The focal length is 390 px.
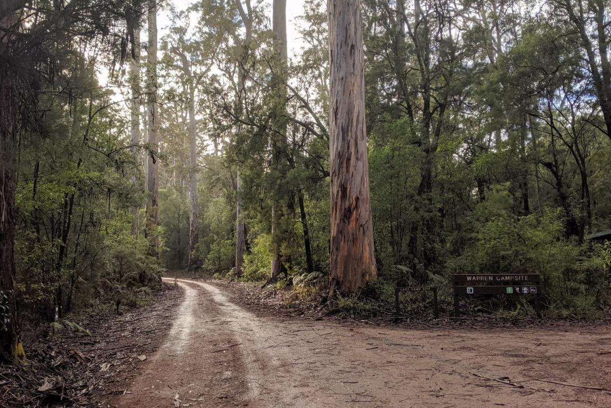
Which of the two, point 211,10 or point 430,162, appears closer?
point 430,162

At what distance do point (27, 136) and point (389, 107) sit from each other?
13.0m

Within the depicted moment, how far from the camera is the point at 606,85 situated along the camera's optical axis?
16.2 metres

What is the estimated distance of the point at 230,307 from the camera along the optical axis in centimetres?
1143

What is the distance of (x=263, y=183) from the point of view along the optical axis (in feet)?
49.8

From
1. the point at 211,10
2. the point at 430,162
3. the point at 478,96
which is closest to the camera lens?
the point at 430,162

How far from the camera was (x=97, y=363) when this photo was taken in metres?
5.73

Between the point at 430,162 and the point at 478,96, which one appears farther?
the point at 478,96

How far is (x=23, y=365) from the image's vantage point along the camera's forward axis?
495cm

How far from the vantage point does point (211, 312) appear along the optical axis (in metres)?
10.3

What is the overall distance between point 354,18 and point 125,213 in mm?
8854

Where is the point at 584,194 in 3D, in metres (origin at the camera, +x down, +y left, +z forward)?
(-0.47, -13.63, 18.79)

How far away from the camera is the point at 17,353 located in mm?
5062

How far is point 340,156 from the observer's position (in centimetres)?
1024

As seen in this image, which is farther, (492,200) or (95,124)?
(492,200)

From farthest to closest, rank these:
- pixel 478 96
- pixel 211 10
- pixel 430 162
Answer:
1. pixel 211 10
2. pixel 478 96
3. pixel 430 162

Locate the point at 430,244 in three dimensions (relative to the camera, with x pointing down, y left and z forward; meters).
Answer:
(1.45, -4.50, 13.87)

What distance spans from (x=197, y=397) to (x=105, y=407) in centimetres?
99

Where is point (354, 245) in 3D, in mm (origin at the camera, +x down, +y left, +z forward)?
(1059, -1232, 9724)

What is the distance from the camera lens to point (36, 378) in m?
4.78

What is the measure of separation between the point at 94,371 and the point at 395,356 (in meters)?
4.15

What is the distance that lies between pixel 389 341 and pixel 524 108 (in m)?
15.3

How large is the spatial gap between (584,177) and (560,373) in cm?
1759
